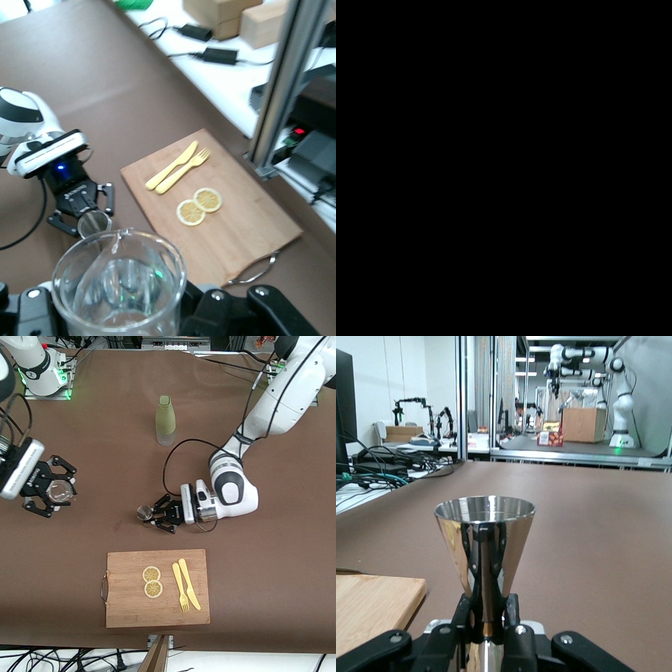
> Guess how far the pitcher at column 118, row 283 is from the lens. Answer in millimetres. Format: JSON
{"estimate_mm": 133}
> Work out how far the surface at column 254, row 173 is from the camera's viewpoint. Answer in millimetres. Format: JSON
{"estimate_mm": 626}
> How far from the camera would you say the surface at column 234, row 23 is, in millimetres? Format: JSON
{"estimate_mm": 931}
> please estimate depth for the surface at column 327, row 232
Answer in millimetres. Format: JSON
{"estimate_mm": 539}
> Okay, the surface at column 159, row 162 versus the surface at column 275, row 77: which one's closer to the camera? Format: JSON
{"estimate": "surface at column 275, row 77"}
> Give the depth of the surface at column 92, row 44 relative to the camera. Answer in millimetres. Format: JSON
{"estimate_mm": 1014}
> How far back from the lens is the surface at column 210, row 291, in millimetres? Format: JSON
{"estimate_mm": 115}
